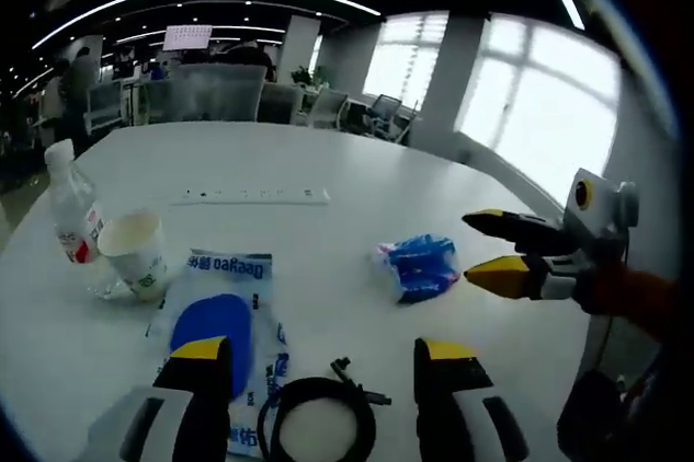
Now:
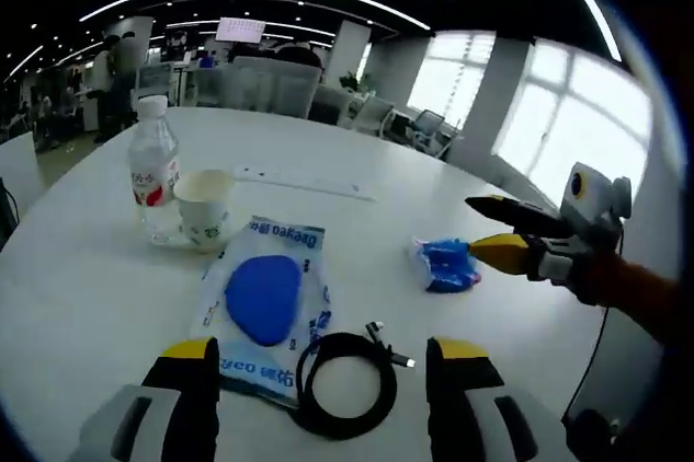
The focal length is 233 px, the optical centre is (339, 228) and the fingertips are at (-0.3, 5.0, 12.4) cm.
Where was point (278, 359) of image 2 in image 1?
[236, 417]
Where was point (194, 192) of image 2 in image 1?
[119, 242]
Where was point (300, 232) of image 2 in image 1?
[244, 262]
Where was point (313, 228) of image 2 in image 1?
[257, 255]
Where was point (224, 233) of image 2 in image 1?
[161, 279]
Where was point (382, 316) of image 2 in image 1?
[348, 348]
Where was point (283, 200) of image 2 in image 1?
[226, 224]
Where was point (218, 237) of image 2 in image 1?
[155, 284]
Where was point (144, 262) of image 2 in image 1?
[92, 319]
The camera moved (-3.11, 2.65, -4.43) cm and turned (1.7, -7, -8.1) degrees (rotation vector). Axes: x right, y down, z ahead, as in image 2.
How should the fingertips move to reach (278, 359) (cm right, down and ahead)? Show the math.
In image 1: (236, 417)
Lens distortion: too large to triangulate
Estimated depth ~ 18.1 cm
Right of the camera ~ -5.5 cm
Down from the camera ~ 11.9 cm
From the fingertips = (right, down, depth) - fingertips = (-5.5, 11.9, 18.1) - (-0.3, 5.0, 12.4) = (-5.2, 6.9, 5.7) cm
Is that point where the fingertips would close? no
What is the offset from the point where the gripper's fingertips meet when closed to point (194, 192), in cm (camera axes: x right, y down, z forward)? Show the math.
In image 1: (119, 242)
Lens distortion: too large to triangulate
Estimated depth ~ 21.5 cm
Right of the camera ~ -15.7 cm
Down from the camera ~ -3.9 cm
From the fingertips = (right, down, depth) - fingertips = (-15.7, -3.9, 21.5) - (-0.3, 5.0, 12.4) = (-15.4, -8.9, 9.1) cm
Is that point where the fingertips would close? no
